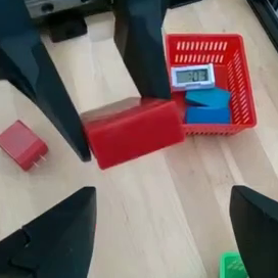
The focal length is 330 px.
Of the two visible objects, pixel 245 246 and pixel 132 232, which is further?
pixel 132 232

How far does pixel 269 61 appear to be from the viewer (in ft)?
1.786

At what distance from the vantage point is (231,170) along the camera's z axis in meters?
0.466

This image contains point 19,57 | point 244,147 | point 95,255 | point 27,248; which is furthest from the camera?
point 244,147

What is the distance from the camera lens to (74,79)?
52.5cm

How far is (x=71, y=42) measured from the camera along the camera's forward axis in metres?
0.555

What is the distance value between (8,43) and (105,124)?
57mm

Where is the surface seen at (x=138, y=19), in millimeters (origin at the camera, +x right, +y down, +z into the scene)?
(0, -54, 153)

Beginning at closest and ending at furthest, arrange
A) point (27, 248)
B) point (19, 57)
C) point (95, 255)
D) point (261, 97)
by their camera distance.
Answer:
point (27, 248)
point (19, 57)
point (95, 255)
point (261, 97)

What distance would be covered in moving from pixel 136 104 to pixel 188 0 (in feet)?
0.351

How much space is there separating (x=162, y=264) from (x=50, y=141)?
0.230m

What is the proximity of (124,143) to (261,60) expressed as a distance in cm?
48.7

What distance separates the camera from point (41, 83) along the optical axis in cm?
13.9

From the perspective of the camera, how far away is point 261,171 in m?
0.466

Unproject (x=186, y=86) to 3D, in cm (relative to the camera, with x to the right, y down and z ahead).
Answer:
(6.9, -7.7, 48.8)

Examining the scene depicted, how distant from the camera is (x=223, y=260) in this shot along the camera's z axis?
1.192 ft

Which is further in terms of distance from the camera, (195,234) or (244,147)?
(244,147)

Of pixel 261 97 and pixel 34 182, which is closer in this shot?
pixel 34 182

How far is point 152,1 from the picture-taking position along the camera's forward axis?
155 millimetres

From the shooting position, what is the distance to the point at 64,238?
0.237 feet

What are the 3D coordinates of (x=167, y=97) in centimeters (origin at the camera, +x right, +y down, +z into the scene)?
(1.3, -1.8, 14.9)

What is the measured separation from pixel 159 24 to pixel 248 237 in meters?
0.104

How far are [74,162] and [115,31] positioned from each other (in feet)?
1.006
